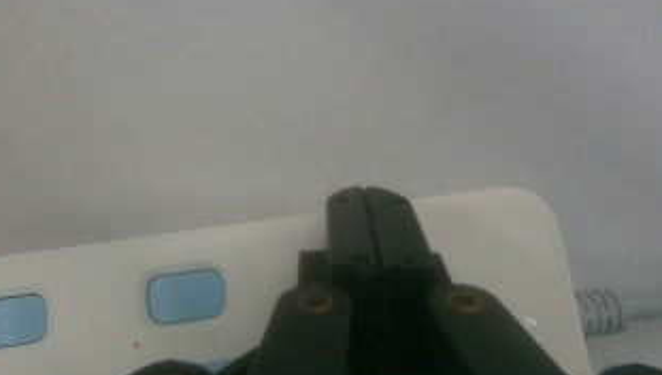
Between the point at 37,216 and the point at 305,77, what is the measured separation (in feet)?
0.31

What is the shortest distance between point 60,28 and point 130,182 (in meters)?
0.06

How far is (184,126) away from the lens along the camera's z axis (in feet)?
0.48

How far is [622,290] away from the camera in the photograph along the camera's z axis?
0.14 m

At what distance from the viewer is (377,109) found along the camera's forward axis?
150mm

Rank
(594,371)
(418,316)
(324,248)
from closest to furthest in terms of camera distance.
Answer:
(418,316)
(324,248)
(594,371)

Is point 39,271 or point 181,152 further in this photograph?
point 181,152

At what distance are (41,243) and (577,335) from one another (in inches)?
5.94

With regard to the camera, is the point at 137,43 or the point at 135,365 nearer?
the point at 135,365

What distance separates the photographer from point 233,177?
0.14 m

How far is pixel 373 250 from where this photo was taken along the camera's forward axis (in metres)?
0.08

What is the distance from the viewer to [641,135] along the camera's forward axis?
0.15 m

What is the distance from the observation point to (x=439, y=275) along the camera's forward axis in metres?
0.08

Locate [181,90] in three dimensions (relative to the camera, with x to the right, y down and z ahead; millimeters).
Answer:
(-48, -31, 149)

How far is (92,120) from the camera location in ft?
0.48

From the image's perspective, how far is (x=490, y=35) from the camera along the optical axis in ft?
0.51

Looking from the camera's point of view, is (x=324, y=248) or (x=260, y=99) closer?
(x=324, y=248)

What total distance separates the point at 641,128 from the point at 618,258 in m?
0.04

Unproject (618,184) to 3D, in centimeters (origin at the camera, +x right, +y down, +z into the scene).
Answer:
(9.1, -0.1, 14.8)

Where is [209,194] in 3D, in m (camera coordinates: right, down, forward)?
(-0.038, 0.002, 0.143)

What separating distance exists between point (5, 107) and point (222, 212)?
0.257ft

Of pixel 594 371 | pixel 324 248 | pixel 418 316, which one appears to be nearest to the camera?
pixel 418 316

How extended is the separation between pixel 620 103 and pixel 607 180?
2.7 centimetres
